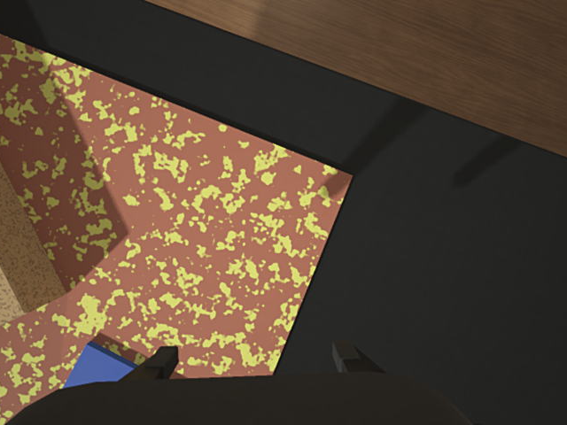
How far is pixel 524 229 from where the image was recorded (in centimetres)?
19.7

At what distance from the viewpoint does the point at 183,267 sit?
0.617ft

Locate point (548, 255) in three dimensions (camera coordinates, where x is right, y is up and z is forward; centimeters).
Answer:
(15.9, -2.6, 19.8)

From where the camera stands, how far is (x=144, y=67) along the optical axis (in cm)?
18.4

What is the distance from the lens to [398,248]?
0.195 meters

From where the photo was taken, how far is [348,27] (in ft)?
2.555

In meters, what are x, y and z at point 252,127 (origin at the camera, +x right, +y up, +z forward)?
(-0.018, 0.049, 0.188)

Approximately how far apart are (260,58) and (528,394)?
258mm

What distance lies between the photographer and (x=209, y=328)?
19.1 cm

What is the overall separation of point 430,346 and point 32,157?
25.5 centimetres

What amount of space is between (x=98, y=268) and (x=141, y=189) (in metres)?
0.052

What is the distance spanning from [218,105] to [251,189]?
0.169 ft

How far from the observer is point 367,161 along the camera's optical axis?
191 millimetres

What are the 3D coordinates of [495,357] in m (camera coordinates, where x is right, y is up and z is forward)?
(0.129, -0.088, 0.201)

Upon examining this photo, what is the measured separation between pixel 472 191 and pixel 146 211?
0.622ft

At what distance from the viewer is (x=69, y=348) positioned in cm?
18.8

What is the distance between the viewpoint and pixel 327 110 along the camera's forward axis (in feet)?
0.619
